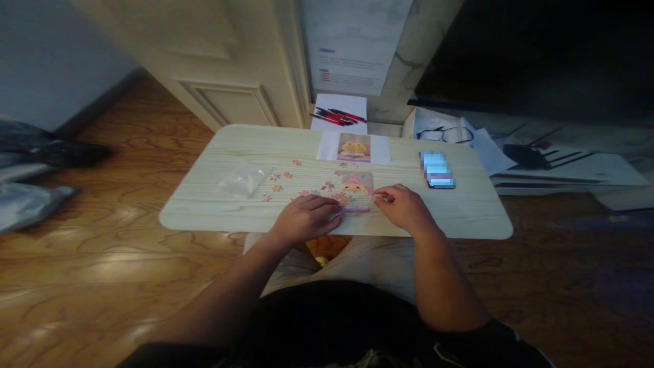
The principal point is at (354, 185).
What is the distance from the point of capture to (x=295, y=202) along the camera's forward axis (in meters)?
0.311

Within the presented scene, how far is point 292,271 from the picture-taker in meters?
0.418

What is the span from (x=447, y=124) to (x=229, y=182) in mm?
932

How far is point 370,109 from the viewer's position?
78.3 centimetres

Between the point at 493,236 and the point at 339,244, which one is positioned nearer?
the point at 493,236

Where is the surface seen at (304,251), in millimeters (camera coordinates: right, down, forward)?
(-148, 263, 483)

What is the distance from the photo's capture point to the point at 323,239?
988 mm

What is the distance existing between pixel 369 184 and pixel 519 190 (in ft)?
4.238

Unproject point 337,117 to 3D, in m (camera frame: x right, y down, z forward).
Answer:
(-0.064, -0.346, 0.621)

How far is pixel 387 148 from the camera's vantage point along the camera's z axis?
492 mm

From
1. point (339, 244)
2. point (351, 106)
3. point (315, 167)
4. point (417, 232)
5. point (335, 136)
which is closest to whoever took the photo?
point (417, 232)

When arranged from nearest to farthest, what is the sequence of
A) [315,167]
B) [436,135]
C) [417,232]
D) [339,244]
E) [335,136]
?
[417,232], [315,167], [335,136], [436,135], [339,244]

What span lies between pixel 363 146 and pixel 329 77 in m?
0.465

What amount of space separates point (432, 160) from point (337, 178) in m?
0.291

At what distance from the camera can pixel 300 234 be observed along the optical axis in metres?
0.278

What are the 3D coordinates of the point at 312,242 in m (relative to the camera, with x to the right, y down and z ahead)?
(-0.257, 0.473, 1.002)

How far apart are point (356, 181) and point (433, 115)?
703 millimetres

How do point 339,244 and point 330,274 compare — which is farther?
point 339,244

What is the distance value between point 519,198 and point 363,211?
5.267 feet

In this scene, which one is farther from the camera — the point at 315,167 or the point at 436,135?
the point at 436,135

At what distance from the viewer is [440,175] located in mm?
433

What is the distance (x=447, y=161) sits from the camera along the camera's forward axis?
1.593 ft

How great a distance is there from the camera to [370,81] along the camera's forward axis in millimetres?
658
